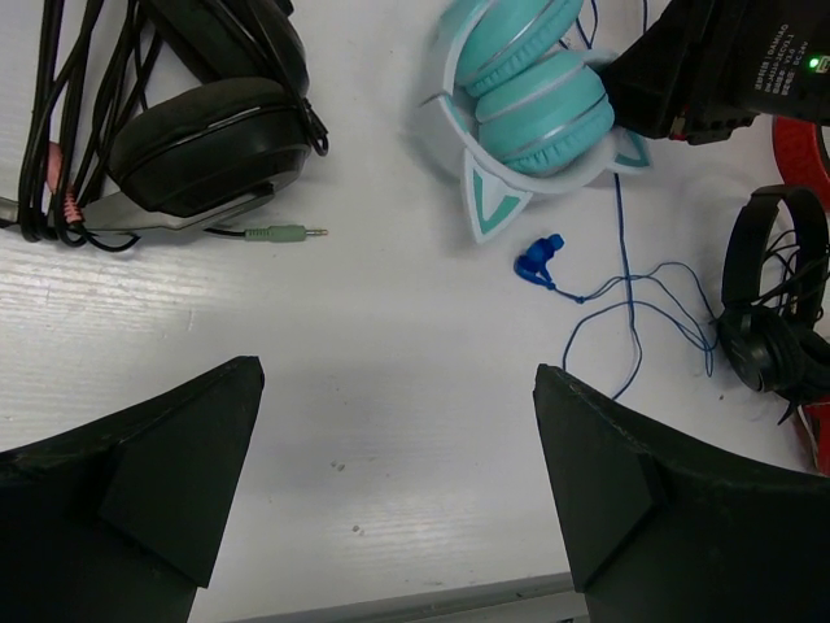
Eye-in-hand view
In top-left-origin pixel coordinates, is the y of the ear cup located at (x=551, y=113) minus the y of the headphones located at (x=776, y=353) positive or negative? Format: JSON
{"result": "negative"}
Which edge of the image, left or right, should be trimmed inward to remove the ear cup while keeping the headphones? Format: JSON
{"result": "left"}
In a coordinate system for this image where y increases upward, would the headphones get a higher y value than the ear cup? Format: JSON
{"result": "no"}
If a robot misplaced the headphones onto the ear cup's location, which direction in the image fixes it, right or left? Format: JSON
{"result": "right"}
